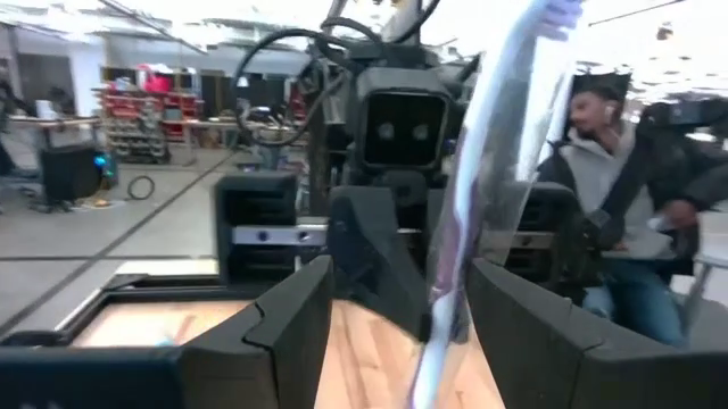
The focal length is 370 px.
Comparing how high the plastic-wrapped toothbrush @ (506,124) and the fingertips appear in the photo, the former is higher.
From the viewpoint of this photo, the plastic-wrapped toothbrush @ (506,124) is 106 millimetres away.
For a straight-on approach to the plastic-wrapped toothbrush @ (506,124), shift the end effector 30 millimetres right and 42 millimetres up.
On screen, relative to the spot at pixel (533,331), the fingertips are higher.
